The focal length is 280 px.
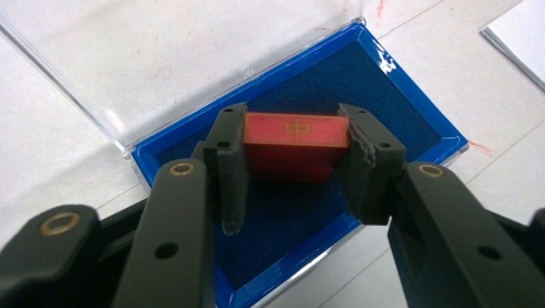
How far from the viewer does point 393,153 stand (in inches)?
3.12

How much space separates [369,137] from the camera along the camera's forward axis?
8.5 centimetres

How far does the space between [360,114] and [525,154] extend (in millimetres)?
112

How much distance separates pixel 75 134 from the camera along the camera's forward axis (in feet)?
0.46

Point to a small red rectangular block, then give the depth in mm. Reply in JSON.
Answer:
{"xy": [292, 145], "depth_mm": 95}

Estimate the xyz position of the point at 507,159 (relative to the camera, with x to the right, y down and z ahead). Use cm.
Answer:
(12.3, 0.3, 14.5)

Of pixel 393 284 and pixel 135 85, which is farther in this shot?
pixel 135 85

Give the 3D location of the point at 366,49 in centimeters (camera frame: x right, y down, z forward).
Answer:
(4.9, -5.4, 14.3)

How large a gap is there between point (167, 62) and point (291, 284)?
0.13 meters

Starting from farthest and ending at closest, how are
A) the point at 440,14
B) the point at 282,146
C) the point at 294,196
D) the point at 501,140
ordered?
the point at 440,14 → the point at 501,140 → the point at 294,196 → the point at 282,146

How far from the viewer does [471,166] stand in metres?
0.14

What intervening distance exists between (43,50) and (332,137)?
0.17m

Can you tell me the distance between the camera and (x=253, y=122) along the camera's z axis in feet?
0.32

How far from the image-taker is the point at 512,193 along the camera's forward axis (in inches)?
5.49

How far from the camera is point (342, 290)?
12.2cm

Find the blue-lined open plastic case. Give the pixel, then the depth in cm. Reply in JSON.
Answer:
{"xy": [411, 116], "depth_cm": 13.4}

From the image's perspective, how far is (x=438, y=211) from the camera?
0.06 m

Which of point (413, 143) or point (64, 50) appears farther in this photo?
point (64, 50)

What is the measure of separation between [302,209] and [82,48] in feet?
0.49
